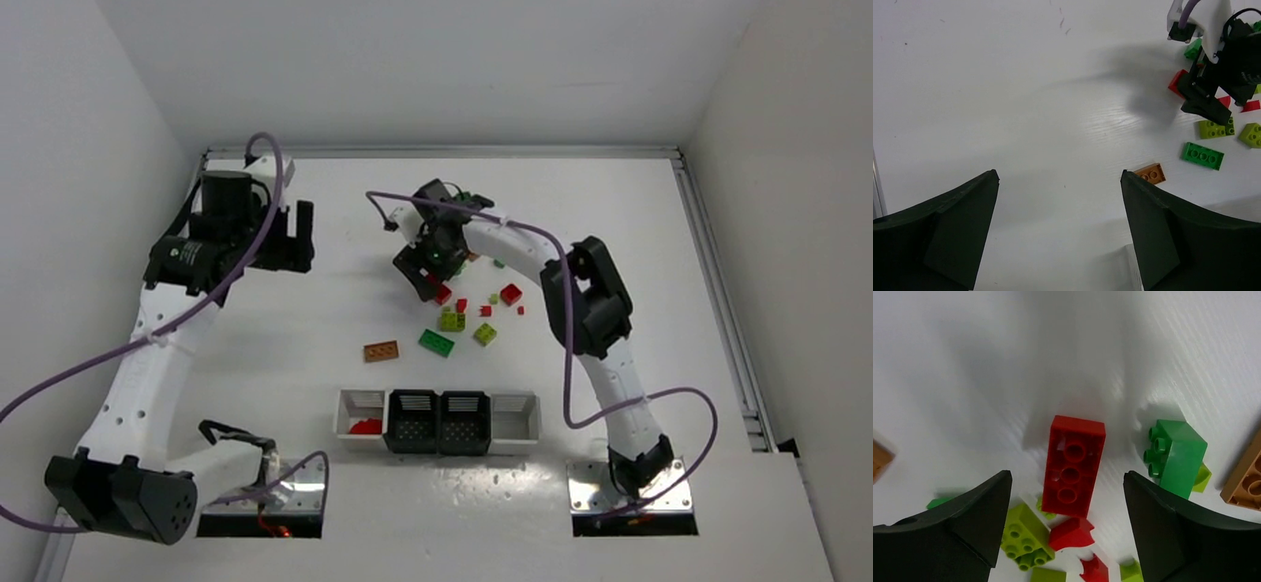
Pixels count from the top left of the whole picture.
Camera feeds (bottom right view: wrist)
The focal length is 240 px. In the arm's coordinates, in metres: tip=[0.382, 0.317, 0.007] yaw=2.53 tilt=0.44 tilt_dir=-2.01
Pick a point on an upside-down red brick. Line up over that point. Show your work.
Upside-down red brick: pixel (1073, 464)
Spot straight below the gripper: (1067, 473)
Gap right in the image ≈ 0.003 m
Gap up in the image ≈ 0.006 m
Image right, in the arm's axes = (cos(yaw), sin(yaw)) = (cos(2.53), sin(2.53)) = (-0.819, 0.574)
Image up, in the arm's axes = (-sin(yaw), cos(yaw)) = (-0.574, -0.819)
Move = gap right * image right + gap up * image up = 0.003 * (-0.819, 0.574) + 0.006 * (-0.574, -0.819) = (-0.006, -0.003) m
New position = tip + move = (0.382, 0.317) + (-0.006, -0.003) = (0.376, 0.314) m
Distance to move = sqrt((-0.006)^2 + (-0.003)^2) = 0.007 m
Lined up before the move (within 0.02 m)? 0.007 < 0.02, so yes
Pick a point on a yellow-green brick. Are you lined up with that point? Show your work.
Yellow-green brick: pixel (1025, 538)
Spot straight below the gripper: (1067, 473)
Gap right in the image ≈ -0.032 m
Gap up in the image ≈ -0.060 m
Image right, in the arm's axes = (cos(yaw), sin(yaw)) = (cos(2.53), sin(2.53)) = (-0.819, 0.574)
Image up, in the arm's axes = (-sin(yaw), cos(yaw)) = (-0.574, -0.819)
Move = gap right * image right + gap up * image up = -0.032 * (-0.819, 0.574) + (-0.060) * (-0.574, -0.819) = (0.061, 0.031) m
New position = tip + move = (0.382, 0.317) + (0.061, 0.031) = (0.443, 0.348) m
Distance to move = sqrt(0.061^2 + 0.031^2) = 0.068 m
Lined up (within 0.02 m)? 0.068 >= 0.02, so no
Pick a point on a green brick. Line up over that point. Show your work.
Green brick: pixel (1176, 455)
Spot straight below the gripper: (1067, 473)
Gap right in the image ≈ 0.060 m
Gap up in the image ≈ 0.020 m
Image right, in the arm's axes = (cos(yaw), sin(yaw)) = (cos(2.53), sin(2.53)) = (-0.819, 0.574)
Image up, in the arm's axes = (-sin(yaw), cos(yaw)) = (-0.574, -0.819)
Move = gap right * image right + gap up * image up = 0.060 * (-0.819, 0.574) + 0.020 * (-0.574, -0.819) = (-0.061, 0.018) m
New position = tip + move = (0.382, 0.317) + (-0.061, 0.018) = (0.321, 0.335) m
Distance to move = sqrt((-0.061)^2 + 0.018^2) = 0.064 m
Lined up before the move (within 0.02 m)? 0.064 >= 0.02, so no
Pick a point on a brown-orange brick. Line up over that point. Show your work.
Brown-orange brick: pixel (1246, 482)
Spot straight below the gripper: (1067, 473)
Gap right in the image ≈ 0.118 m
Gap up in the image ≈ -0.010 m
Image right, in the arm's axes = (cos(yaw), sin(yaw)) = (cos(2.53), sin(2.53)) = (-0.819, 0.574)
Image up, in the arm's axes = (-sin(yaw), cos(yaw)) = (-0.574, -0.819)
Move = gap right * image right + gap up * image up = 0.118 * (-0.819, 0.574) + (-0.010) * (-0.574, -0.819) = (-0.091, 0.076) m
New position = tip + move = (0.382, 0.317) + (-0.091, 0.076) = (0.291, 0.393) m
Distance to move = sqrt((-0.091)^2 + 0.076^2) = 0.119 m
Lined up before the move (within 0.02 m)? 0.119 >= 0.02, so no
